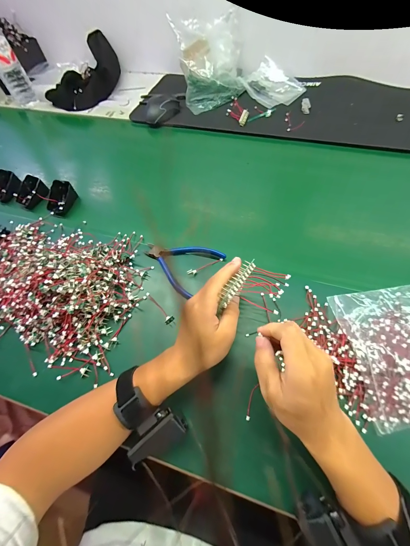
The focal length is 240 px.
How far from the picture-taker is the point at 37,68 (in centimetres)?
89.9

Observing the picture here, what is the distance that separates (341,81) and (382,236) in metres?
0.519

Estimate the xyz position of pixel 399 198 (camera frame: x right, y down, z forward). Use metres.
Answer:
(0.445, -0.172, 0.540)

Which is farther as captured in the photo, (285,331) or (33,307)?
(33,307)

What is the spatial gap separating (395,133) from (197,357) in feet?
2.284

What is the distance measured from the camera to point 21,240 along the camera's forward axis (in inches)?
17.32

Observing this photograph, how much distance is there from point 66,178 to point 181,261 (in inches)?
35.70

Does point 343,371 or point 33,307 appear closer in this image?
point 343,371

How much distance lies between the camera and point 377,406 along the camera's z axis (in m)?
0.294

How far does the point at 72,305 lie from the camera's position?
0.346 metres

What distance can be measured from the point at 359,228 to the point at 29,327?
0.737m

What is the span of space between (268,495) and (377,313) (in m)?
0.276

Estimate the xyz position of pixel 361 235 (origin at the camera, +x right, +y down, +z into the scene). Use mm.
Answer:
(396, -95, 596)

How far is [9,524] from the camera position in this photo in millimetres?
220

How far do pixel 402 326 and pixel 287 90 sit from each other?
0.719 meters

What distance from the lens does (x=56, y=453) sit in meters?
0.271

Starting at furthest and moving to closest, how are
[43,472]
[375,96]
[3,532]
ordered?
[375,96], [43,472], [3,532]

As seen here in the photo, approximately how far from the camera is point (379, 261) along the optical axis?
22.25 inches

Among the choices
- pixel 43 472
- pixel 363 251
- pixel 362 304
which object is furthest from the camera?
pixel 363 251

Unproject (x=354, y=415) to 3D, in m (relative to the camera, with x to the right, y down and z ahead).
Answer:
(0.186, 0.179, 0.294)

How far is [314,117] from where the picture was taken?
617 mm

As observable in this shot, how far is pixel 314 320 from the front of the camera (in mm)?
348

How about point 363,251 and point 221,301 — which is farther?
point 363,251
